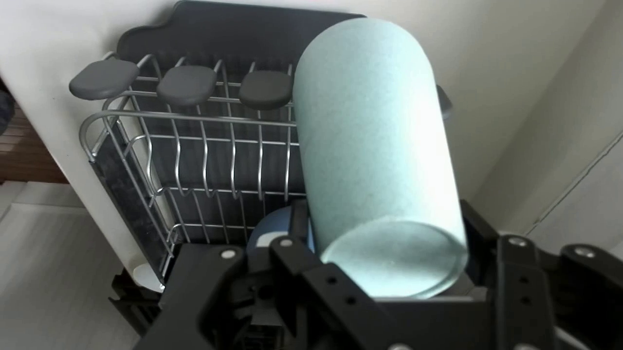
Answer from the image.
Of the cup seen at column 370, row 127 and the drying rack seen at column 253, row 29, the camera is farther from the drying rack.
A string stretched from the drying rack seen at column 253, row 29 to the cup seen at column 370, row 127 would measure 0.241 meters.
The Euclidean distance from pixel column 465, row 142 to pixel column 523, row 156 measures 0.067 meters.
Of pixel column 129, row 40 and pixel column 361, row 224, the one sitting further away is pixel column 129, row 40.
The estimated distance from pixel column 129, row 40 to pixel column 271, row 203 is 0.254 meters.
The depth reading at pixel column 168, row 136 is 0.398 meters.
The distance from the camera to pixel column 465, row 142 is 0.457 meters.
